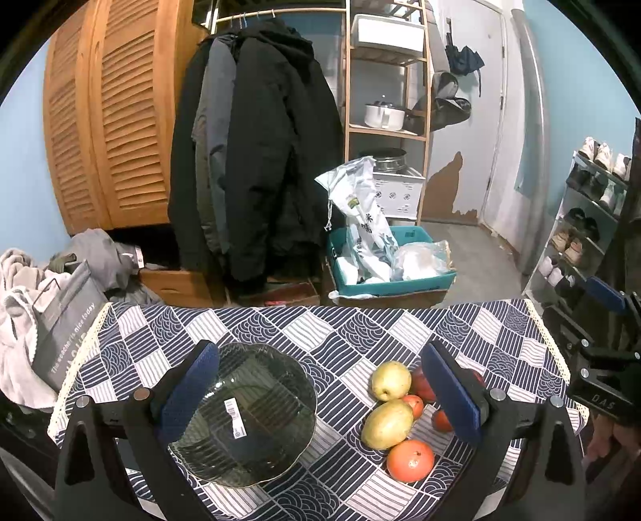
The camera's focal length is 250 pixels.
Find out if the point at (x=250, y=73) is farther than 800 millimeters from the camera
no

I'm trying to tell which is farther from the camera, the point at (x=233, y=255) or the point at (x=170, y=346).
point at (x=233, y=255)

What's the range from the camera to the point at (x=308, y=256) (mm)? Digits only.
772

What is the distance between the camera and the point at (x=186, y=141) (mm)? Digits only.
514

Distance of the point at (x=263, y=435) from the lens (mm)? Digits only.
306

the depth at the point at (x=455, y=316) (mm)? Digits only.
481

